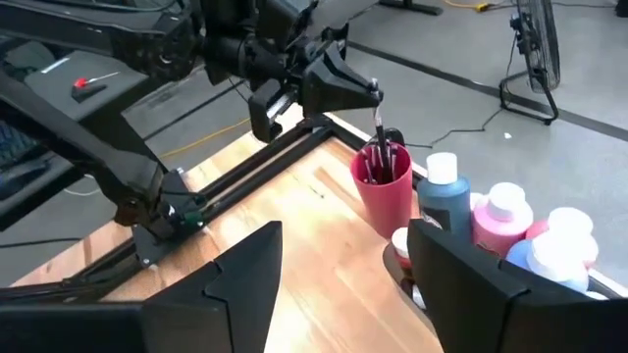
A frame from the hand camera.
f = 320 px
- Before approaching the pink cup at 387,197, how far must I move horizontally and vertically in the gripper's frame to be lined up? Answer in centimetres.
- 6.9 cm right, 10.4 cm down.
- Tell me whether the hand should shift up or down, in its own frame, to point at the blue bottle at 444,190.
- Down.
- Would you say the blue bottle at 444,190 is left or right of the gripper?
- Right.
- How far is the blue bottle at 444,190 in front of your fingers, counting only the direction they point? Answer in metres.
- About 0.178 m.
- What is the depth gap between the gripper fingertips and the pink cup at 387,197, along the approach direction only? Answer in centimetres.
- About 25.8 cm.
